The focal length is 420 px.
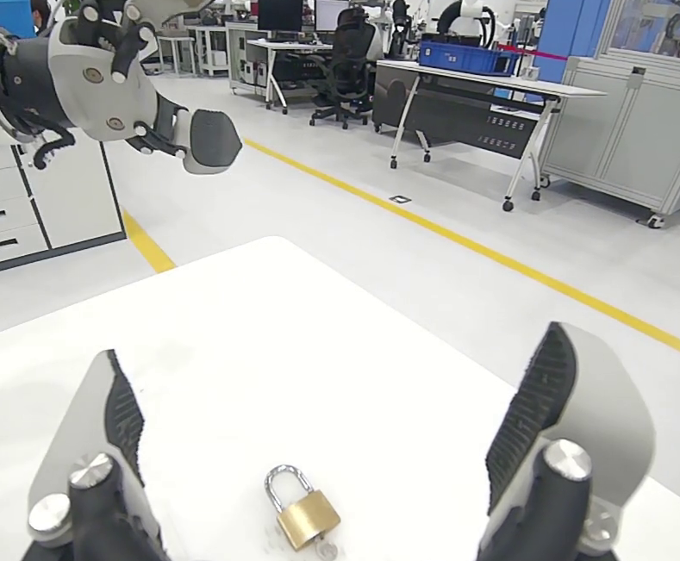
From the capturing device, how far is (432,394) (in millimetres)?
459

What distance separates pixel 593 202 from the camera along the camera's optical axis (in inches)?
117.92

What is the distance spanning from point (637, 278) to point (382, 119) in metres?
3.04

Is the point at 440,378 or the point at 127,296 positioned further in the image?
the point at 127,296

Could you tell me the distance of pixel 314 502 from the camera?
327 millimetres

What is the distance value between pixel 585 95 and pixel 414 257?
1579 mm

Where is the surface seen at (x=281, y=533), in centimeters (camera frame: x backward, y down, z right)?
(-31.7, 21.2, -4.6)

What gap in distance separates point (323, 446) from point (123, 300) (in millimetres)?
389

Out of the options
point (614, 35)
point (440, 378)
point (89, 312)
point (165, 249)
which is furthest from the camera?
point (614, 35)

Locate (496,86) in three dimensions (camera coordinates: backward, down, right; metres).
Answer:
(-2.765, -1.224, 0.999)

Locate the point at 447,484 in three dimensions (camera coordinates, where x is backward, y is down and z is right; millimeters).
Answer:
(-365, 187, 102)

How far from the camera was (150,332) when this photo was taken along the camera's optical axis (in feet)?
1.74

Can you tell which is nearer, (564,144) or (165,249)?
(165,249)

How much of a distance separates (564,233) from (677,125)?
0.92 meters

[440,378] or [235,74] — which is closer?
[440,378]

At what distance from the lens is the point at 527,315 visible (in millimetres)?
1822

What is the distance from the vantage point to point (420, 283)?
2.01 metres

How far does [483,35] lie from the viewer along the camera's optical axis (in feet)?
12.98

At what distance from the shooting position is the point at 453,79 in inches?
127.34

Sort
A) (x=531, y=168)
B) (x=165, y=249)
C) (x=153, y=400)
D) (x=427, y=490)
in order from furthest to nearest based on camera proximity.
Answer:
(x=531, y=168), (x=165, y=249), (x=153, y=400), (x=427, y=490)

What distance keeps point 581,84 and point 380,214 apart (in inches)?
63.03

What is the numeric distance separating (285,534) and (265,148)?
386.5 cm

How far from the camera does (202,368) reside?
1.570 feet
